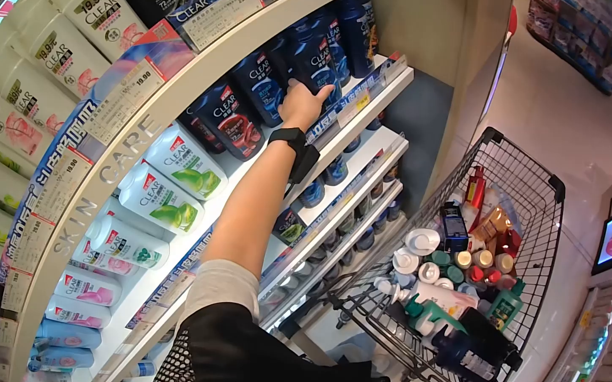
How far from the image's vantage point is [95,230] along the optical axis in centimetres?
35.2

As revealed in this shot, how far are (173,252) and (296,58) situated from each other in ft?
1.505

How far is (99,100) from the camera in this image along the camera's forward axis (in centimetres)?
18.3

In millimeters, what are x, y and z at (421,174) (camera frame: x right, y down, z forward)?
(455, -72, 953)

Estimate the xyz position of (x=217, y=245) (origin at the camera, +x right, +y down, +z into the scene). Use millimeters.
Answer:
(-98, 59, 271)

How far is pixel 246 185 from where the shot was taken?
0.316 meters

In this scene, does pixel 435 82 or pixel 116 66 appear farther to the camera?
pixel 435 82

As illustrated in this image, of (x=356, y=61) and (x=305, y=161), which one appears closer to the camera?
(x=305, y=161)

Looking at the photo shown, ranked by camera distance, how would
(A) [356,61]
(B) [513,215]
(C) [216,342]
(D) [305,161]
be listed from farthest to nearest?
(B) [513,215], (A) [356,61], (D) [305,161], (C) [216,342]

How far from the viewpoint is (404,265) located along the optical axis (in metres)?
0.630

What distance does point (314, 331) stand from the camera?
1.335 meters

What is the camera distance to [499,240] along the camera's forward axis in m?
0.643

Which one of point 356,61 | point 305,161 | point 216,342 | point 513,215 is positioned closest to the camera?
point 216,342

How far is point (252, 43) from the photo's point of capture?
248 millimetres

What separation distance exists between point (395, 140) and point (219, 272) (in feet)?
2.322

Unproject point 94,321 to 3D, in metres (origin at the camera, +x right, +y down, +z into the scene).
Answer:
(-0.518, 0.312, 0.418)

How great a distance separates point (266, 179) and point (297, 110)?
0.145m

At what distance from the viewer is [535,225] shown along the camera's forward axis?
0.668 meters

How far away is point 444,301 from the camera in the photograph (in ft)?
1.850

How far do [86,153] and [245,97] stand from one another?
1.090 ft

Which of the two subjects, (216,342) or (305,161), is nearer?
(216,342)

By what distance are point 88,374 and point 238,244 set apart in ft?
2.410

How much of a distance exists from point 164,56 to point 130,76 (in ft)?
0.136
